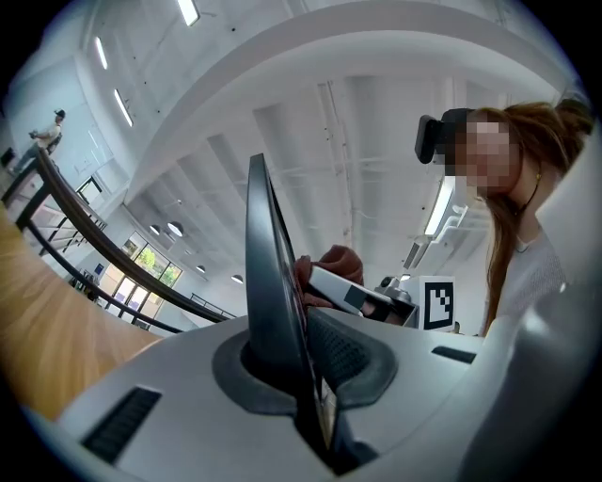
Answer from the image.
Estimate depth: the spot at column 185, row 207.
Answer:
About 478.7 cm.
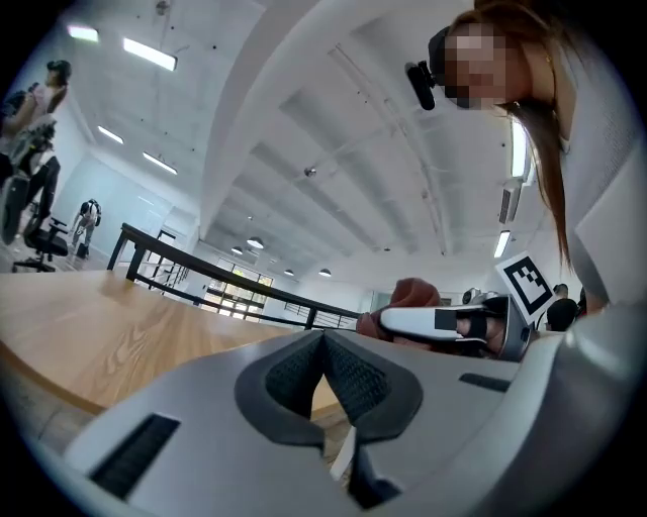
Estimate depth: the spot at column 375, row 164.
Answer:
About 270.1 cm.
